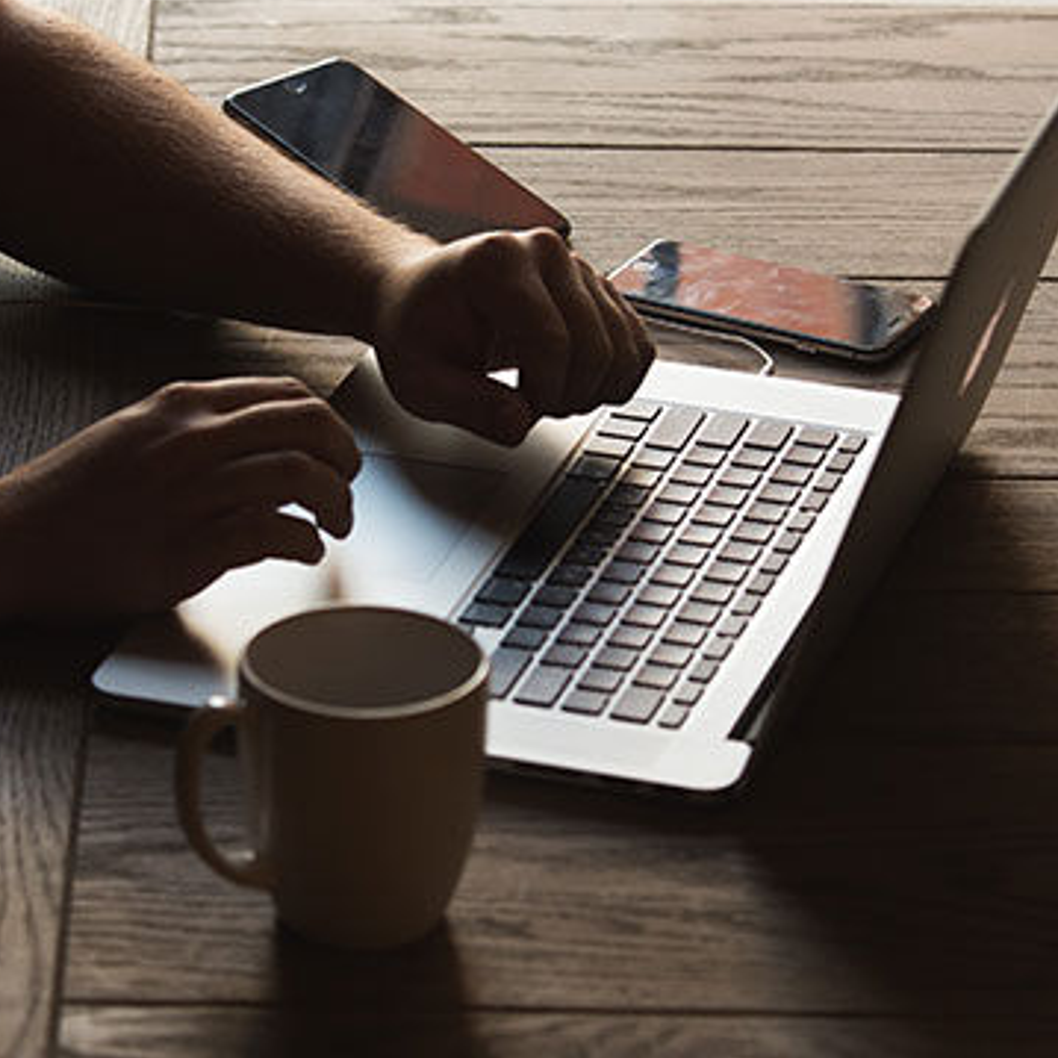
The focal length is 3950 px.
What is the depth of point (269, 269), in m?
1.68
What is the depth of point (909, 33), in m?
2.00
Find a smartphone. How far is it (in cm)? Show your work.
Pixel: (387, 151)
Edge pixels: (240, 89), (567, 234)
Apparent size = sqrt((567 - 240)^2 + (234 - 89)^2) = 358 px
True size: about 16.2 cm
Depth = focal length * true size / apparent size = 3950 * 16.2 / 358 = 178.7 cm
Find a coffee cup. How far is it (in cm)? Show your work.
Pixel: (349, 770)
Edge pixels: (331, 944), (366, 605)
Apparent size = sqrt((366 - 331)^2 + (944 - 605)^2) = 341 px
True size: about 10.9 cm
Depth = focal length * true size / apparent size = 3950 * 10.9 / 341 = 126.3 cm
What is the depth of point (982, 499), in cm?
154.7
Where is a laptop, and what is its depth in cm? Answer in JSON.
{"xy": [658, 517], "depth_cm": 151.1}
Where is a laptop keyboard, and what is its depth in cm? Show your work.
Pixel: (652, 558)
Edge pixels: (493, 696), (811, 425)
Apparent size = sqrt((811 - 493)^2 + (696 - 425)^2) = 418 px
True size: about 15.6 cm
Depth = focal length * true size / apparent size = 3950 * 15.6 / 418 = 147.4 cm
